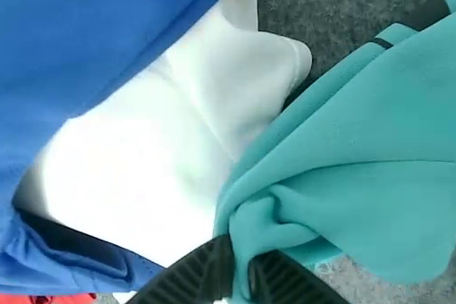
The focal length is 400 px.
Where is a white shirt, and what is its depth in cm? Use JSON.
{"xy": [156, 168], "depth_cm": 12.9}
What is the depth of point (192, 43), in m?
0.13
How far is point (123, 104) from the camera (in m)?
0.12
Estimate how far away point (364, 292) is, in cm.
23.3
